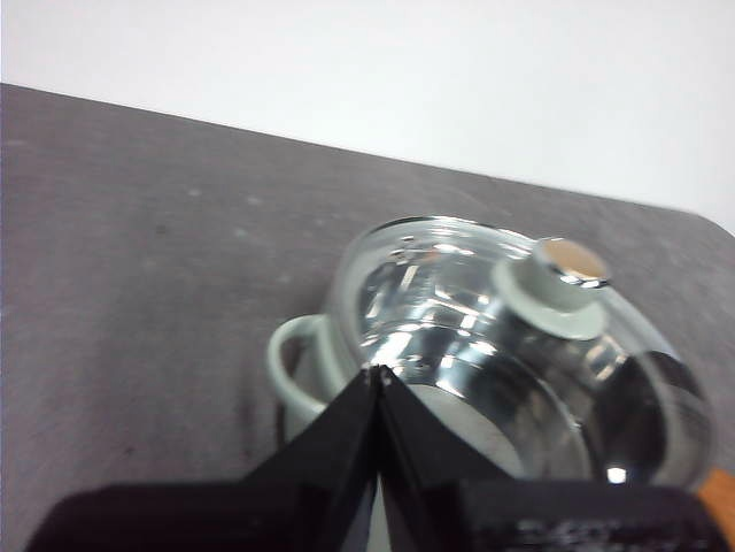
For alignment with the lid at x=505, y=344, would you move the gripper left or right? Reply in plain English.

In the photo, the lid at x=505, y=344 is found to the right of the gripper.

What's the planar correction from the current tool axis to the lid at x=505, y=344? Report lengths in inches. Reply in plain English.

The alignment correction needed for the lid at x=505, y=344 in the gripper frame is 3.9in to the right and 4.6in down.

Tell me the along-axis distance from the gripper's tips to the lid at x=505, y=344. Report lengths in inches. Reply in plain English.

Counting only the direction the gripper points, the lid at x=505, y=344 is ahead of the jaw tips by 9.5in.

